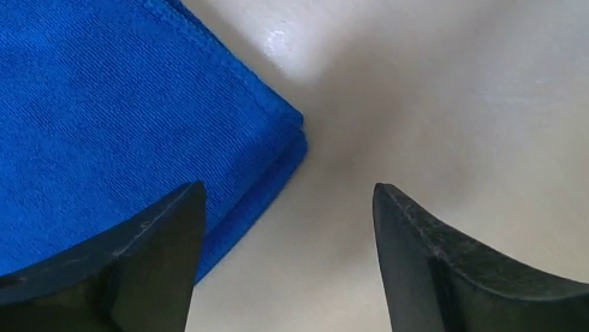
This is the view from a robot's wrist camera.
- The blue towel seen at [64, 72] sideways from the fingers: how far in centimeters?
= 8.6 to the left
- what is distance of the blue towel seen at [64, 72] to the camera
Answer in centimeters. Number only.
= 17.8
